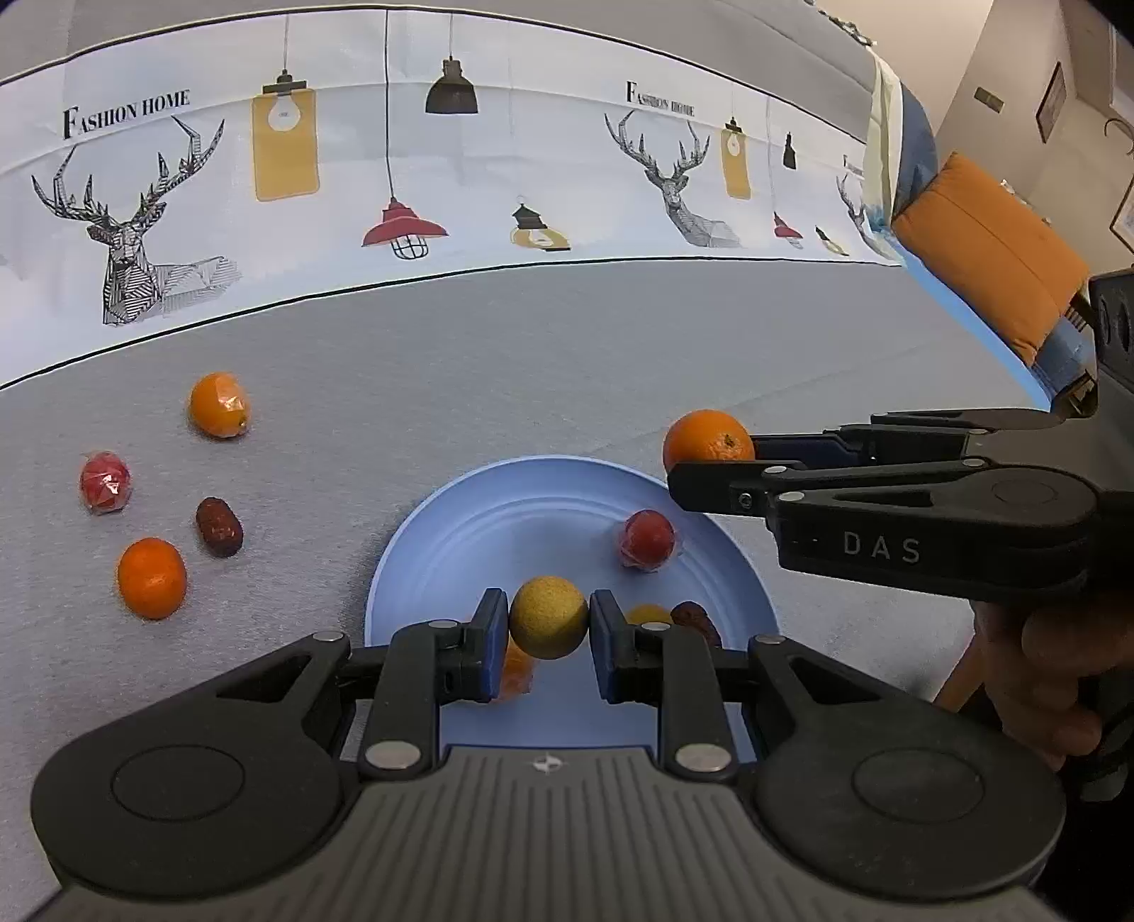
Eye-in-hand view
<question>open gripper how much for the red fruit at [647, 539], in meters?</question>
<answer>0.030</answer>
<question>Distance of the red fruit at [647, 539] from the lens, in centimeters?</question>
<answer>26.3</answer>
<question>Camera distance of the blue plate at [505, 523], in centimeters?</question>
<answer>26.9</answer>
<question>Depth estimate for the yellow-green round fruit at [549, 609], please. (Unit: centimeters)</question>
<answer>13.6</answer>
